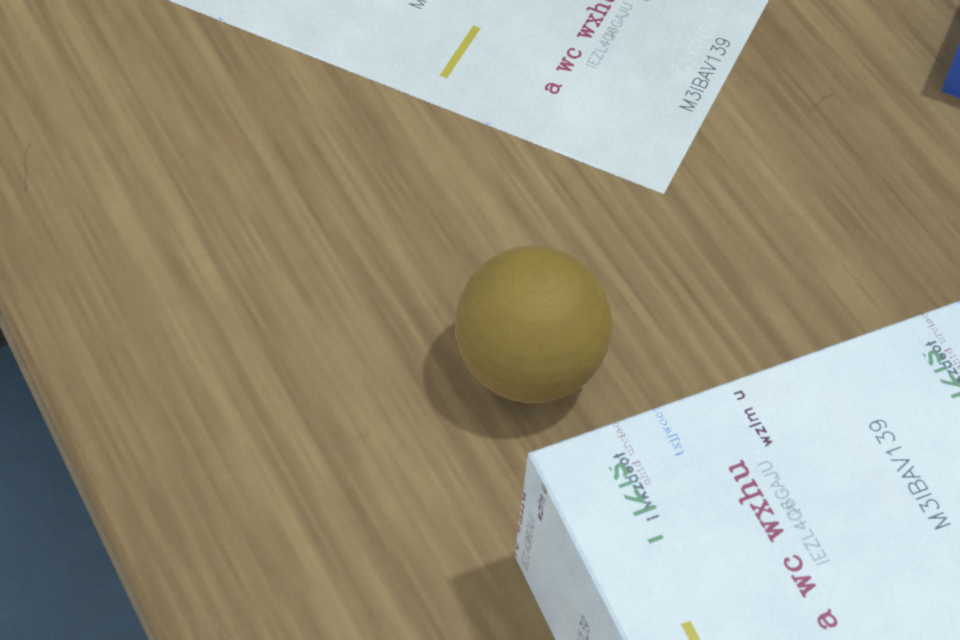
**Give me the depth of the ball at (533, 324).**
457 mm

**Please tell me the depth of pixel (893, 468) as seen from the camera.**
419 mm

**Find which of pixel (912, 455) and pixel (312, 218) lies farther from the camera.**
pixel (312, 218)

**Who's closer to the camera, pixel (922, 388) or pixel (827, 331)?**
pixel (922, 388)

**How far from the camera would you say pixel (700, 422) is?**
424 mm

**I want to know how far pixel (312, 218) is from the ball at (533, 324).**
97 mm

**Tell me how far into the scene pixel (676, 551) sits, measured from the camera.**
404 mm

